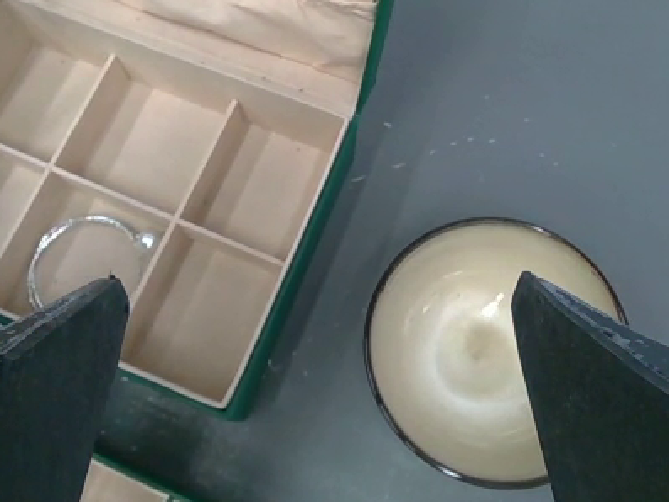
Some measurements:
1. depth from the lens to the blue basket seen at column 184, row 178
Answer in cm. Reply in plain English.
I'd need a view that shows the blue basket, and this one doesn't.
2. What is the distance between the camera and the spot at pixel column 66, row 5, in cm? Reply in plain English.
Relative to the camera, the spot at pixel column 66, row 5 sits at a depth of 37.1 centimeters.
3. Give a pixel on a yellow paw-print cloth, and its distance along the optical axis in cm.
The camera can't see the yellow paw-print cloth from here.
